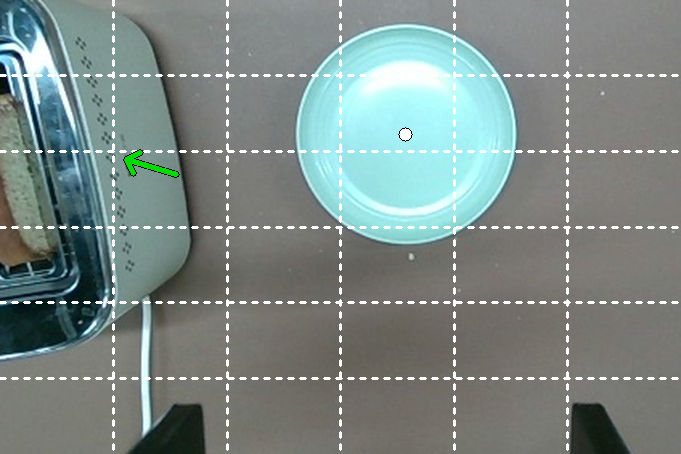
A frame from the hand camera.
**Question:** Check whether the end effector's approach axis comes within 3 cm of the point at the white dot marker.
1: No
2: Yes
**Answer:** 1

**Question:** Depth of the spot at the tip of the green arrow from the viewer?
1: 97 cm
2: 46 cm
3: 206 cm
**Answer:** 2

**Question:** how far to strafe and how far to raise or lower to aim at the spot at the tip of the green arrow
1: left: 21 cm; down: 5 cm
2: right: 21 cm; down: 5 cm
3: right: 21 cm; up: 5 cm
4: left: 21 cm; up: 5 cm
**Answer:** 4

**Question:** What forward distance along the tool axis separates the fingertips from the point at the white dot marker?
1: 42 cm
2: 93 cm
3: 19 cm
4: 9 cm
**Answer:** 1

